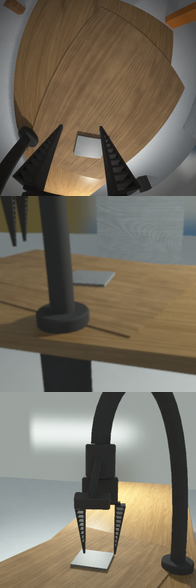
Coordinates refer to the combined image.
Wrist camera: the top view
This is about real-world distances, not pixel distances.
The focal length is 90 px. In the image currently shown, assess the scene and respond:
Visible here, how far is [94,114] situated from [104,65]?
134mm

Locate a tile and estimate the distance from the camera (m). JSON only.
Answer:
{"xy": [88, 147], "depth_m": 0.280}

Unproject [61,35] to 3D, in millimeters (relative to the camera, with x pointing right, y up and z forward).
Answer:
(-90, 163, 187)

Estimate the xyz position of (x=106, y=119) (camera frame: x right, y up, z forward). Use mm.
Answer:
(23, -61, 261)

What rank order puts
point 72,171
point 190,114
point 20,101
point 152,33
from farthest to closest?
1. point 190,114
2. point 72,171
3. point 20,101
4. point 152,33

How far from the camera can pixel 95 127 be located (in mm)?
266

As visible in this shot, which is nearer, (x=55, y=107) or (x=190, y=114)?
(x=55, y=107)

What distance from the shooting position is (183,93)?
3.231 feet

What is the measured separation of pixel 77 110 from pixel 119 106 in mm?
116

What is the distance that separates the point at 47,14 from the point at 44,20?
2.4cm

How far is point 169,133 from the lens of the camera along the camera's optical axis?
3.829 feet

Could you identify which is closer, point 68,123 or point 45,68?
point 45,68

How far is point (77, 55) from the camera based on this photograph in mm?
205

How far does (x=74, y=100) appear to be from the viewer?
0.24m

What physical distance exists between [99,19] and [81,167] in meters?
0.55

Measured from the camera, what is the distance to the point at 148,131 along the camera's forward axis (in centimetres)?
29.5

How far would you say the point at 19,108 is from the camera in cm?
22.9

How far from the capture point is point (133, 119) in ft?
0.89
